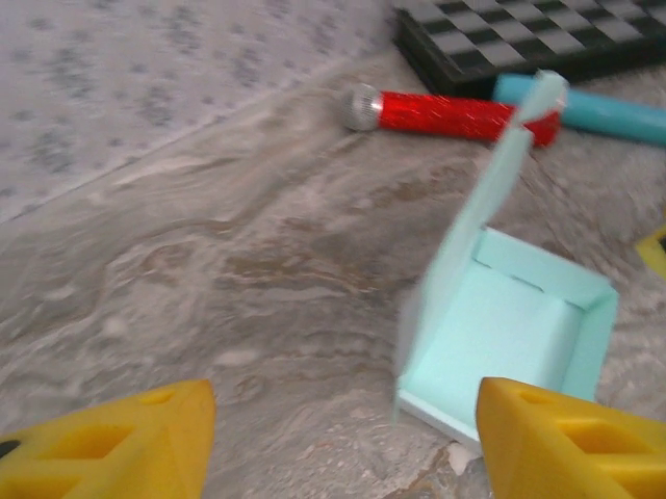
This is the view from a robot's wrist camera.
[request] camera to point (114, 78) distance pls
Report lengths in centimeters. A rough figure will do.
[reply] 40 centimeters
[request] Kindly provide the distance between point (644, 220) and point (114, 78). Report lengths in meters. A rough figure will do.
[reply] 0.53 meters
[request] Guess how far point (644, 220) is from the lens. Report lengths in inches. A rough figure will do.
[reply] 15 inches
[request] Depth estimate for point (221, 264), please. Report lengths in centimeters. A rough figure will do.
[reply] 37 centimeters
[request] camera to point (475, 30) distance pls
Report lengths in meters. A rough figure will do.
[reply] 0.50 meters
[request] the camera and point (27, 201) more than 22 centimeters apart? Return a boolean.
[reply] True
